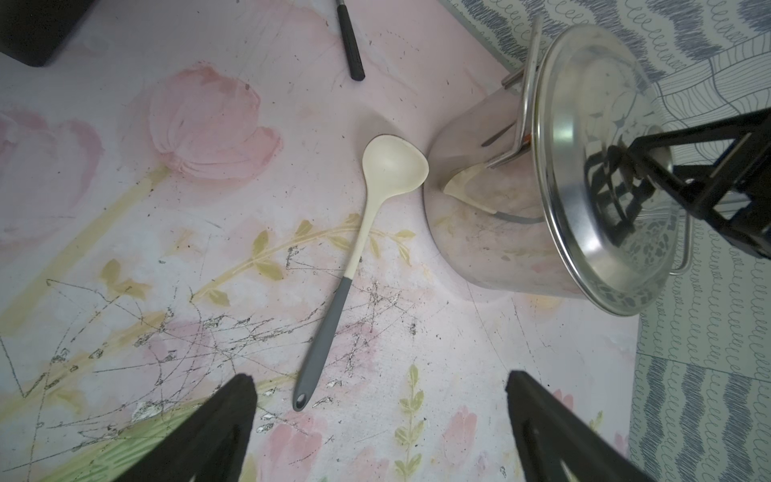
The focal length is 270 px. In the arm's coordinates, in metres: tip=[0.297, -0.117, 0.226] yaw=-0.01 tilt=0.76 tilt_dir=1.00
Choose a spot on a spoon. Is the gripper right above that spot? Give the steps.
Spoon: at (394, 164)
Where the gripper would land: (289, 316)
Gap right in the image: about 0.111 m
Gap up in the image: about 0.164 m
Image right, in the arm's axes = (cos(yaw), sin(yaw)) = (cos(-0.01), sin(-0.01)) = (1.000, -0.010)
Image up, in the arm's axes = (-sin(yaw), cos(yaw)) = (0.010, 1.000)
Move = gap right * image right + gap up * image up = 0.111 * (1.000, -0.010) + 0.164 * (0.010, 1.000) = (0.113, 0.163) m
Goal = tip + move = (0.297, -0.117) + (0.113, 0.163) = (0.410, 0.046) m
Distance to move = sqrt(0.113^2 + 0.163^2) = 0.198 m
Lined up (within 0.02 m)? 0.198 >= 0.02, so no
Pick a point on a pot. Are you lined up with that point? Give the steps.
Pot: at (544, 223)
Where the gripper would land: (289, 316)
Gap right in the image: about 0.170 m
Gap up in the image: about 0.077 m
Image right, in the arm's axes = (cos(yaw), sin(yaw)) = (cos(-0.01), sin(-0.01)) = (1.000, -0.010)
Image up, in the arm's axes = (-sin(yaw), cos(yaw)) = (0.010, 1.000)
Move = gap right * image right + gap up * image up = 0.170 * (1.000, -0.010) + 0.077 * (0.010, 1.000) = (0.171, 0.075) m
Goal = tip + move = (0.297, -0.117) + (0.171, 0.075) = (0.468, -0.042) m
Distance to move = sqrt(0.171^2 + 0.075^2) = 0.187 m
Lined up (within 0.02 m)? 0.187 >= 0.02, so no
